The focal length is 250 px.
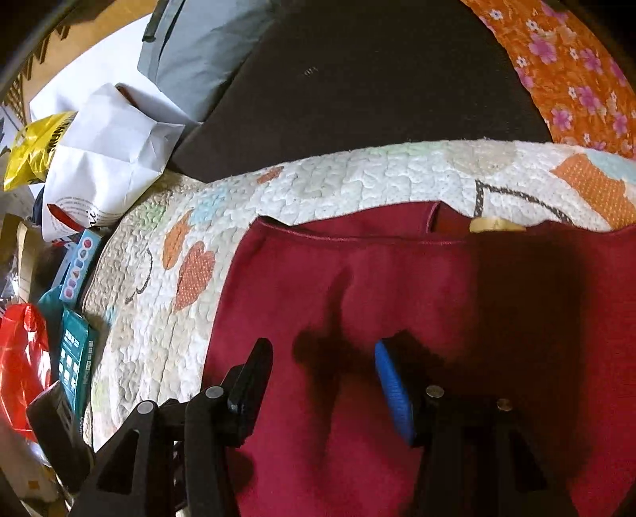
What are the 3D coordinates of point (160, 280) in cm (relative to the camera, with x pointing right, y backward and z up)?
(-25.1, -32.9, 0.2)

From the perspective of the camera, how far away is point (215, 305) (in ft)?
0.805

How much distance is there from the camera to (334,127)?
0.842ft

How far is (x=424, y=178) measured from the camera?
0.596 feet

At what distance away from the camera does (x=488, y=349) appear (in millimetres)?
90

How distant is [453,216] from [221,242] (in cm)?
25.3

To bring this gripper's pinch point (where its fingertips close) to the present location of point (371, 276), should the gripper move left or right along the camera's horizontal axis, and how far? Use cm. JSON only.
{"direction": "right", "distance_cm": 2.8}

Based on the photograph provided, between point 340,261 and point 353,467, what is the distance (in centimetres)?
12.0

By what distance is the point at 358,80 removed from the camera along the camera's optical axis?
0.191 metres

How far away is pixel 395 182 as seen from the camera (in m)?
0.194

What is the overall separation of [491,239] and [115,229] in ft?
2.348

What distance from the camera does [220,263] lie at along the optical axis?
267mm

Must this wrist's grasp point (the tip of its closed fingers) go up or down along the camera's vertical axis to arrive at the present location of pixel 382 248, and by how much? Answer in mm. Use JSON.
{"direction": "up", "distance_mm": 56}

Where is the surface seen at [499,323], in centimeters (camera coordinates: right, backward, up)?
(8.4, -9.1, -1.9)

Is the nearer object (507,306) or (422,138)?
(507,306)

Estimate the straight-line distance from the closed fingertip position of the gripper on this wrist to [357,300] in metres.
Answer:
0.034

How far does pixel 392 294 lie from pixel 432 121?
0.210m

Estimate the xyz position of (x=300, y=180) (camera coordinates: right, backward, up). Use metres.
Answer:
(-0.022, -0.263, 0.116)

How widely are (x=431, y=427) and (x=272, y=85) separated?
1.140ft

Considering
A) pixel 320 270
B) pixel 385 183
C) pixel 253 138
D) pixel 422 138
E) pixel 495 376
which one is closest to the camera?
pixel 495 376

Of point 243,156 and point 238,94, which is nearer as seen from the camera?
point 238,94

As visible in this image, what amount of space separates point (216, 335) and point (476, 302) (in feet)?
0.588

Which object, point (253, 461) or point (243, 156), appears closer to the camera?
point (253, 461)

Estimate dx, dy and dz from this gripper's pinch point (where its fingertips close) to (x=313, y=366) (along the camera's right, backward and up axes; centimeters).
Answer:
(-0.4, -0.2, -1.0)

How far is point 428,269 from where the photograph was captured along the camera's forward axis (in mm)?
121

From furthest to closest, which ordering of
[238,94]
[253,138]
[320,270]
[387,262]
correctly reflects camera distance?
[253,138], [238,94], [320,270], [387,262]

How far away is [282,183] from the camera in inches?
10.93
